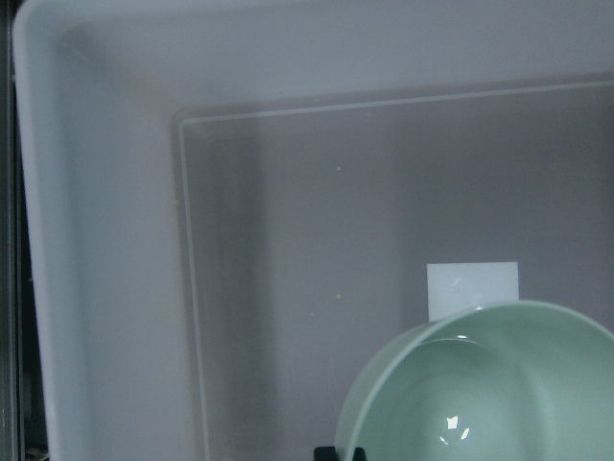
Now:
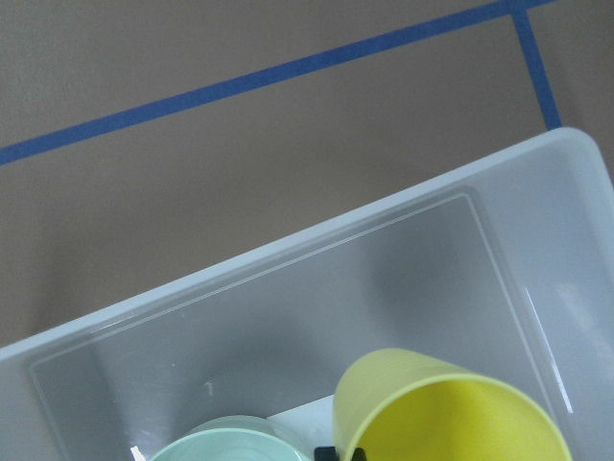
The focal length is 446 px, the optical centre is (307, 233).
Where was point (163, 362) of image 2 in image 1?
[329, 163]
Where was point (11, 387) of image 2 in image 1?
[154, 137]
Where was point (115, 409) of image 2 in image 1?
[258, 200]
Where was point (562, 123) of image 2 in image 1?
out of view
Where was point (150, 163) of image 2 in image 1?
out of view
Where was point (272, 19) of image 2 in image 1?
out of view
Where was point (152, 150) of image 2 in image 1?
out of view
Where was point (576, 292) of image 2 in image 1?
out of view
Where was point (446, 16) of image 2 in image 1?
out of view
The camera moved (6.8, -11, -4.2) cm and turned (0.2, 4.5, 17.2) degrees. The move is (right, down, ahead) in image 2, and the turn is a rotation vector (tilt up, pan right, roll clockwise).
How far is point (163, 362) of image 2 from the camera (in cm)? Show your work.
In image 1: (329, 163)
Lens distortion: small
Corrected for the turn = (329, 163) rotated by (-0.2, -4.5, -17.2) degrees = (273, 166)
Disparity in y = 166 − 362 = -196 px
Pixels from centre = 166 − 233 = -67 px
Depth = (focal length × move down − pixels from centre × move ahead) ÷ disparity = (446 × (-11) − (-67) × (-4.2)) ÷ (-196) = (-4906 − 281.4) ÷ (-196) = -5187.4 ÷ (-196) = 26.5 cm
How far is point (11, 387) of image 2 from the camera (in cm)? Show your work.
In image 1: (154, 137)
Lens distortion: small
Corrected for the turn = (154, 137) rotated by (-0.2, -4.5, -17.2) degrees = (92, 192)
Disparity in y = 192 − 387 = -195 px
Pixels from centre = 192 − 233 = -41 px
Depth = (focal length × move down − pixels from centre × move ahead) ÷ disparity = (446 × (-11) − (-41) × (-4.2)) ÷ (-195) = (-4906 − 172.2) ÷ (-195) = -5078.2 ÷ (-195) = 26.0 cm
